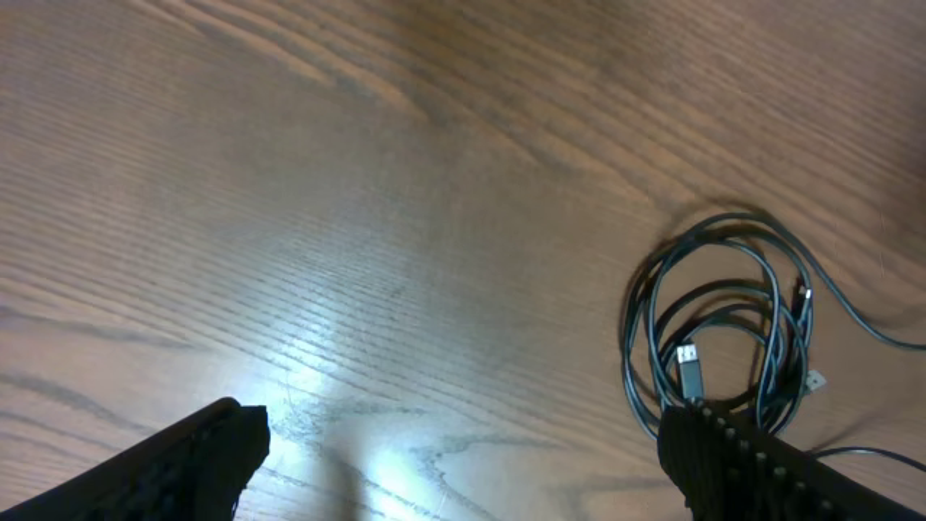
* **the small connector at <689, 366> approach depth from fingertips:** 19.3 centimetres
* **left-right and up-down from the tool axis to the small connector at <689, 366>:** 15.7 centimetres to the right; 13.9 centimetres down
